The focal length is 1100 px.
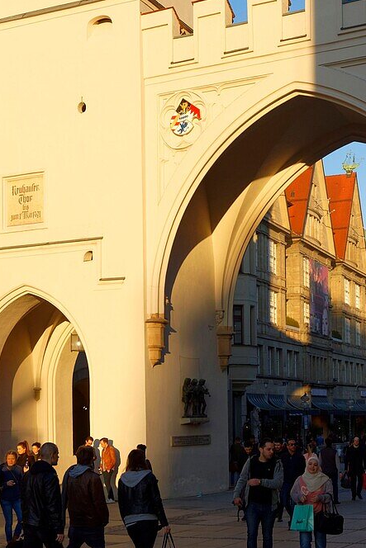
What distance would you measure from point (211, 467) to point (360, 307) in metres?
54.3

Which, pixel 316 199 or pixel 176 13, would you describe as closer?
pixel 176 13

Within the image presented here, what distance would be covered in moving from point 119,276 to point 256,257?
27.9 m

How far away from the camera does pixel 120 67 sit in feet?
81.1

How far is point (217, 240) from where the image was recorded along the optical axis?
89.3 ft

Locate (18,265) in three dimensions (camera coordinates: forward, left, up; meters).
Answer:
(25.77, 3.84, 0.21)

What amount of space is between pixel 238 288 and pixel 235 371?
1456 cm

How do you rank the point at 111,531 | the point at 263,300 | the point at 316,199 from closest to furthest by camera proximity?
1. the point at 111,531
2. the point at 263,300
3. the point at 316,199

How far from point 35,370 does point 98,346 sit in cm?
533

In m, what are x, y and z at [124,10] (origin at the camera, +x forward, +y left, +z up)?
(24.68, 1.33, 5.98)

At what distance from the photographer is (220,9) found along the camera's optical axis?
77.5ft

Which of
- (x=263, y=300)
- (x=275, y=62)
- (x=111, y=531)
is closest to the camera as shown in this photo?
(x=111, y=531)

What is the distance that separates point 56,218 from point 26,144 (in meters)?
2.00

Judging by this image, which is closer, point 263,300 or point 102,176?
point 102,176

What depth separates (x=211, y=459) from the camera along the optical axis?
2679 centimetres

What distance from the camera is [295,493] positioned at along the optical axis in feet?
40.1

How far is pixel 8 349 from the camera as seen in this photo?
28.4 metres

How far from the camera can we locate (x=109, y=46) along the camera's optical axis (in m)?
24.9

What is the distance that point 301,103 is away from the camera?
23.7m

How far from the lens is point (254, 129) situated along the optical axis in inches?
955

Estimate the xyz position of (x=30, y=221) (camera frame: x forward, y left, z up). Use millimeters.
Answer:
(25614, 3535, 1221)

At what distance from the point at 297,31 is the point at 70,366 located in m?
11.8

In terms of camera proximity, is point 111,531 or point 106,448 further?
point 106,448
